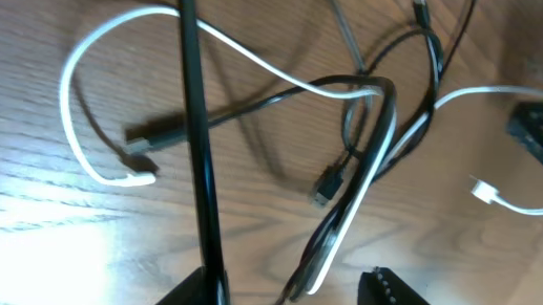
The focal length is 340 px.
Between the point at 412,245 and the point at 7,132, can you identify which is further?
the point at 412,245

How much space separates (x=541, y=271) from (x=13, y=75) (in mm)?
1015

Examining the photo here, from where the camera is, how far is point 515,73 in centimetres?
38.7

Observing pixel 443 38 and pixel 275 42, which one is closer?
pixel 275 42

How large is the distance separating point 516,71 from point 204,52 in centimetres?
37.8

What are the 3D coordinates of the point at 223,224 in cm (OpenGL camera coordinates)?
(-3.5, -5.4, -25.5)

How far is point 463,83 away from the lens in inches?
13.43

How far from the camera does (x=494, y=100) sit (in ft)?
1.266

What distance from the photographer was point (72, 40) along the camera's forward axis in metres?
0.169

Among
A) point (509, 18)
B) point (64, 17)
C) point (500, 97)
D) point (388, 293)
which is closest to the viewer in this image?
point (388, 293)

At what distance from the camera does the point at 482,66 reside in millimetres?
347

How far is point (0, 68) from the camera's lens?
16.0cm

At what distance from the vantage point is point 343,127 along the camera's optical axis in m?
0.279

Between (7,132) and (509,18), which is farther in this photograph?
(509,18)

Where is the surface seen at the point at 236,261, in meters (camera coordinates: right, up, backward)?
(-0.028, -0.089, -0.275)

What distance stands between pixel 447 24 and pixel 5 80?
317mm

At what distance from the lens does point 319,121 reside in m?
0.264

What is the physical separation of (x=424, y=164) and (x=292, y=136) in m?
0.186

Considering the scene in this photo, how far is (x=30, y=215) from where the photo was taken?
0.188 m

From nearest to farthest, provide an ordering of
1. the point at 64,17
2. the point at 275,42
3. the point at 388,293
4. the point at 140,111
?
the point at 388,293 → the point at 64,17 → the point at 140,111 → the point at 275,42

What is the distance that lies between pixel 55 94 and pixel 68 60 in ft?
0.061

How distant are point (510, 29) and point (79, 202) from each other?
42.3cm

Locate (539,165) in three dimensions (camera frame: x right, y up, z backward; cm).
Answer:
(45.6, -2.1, -54.6)
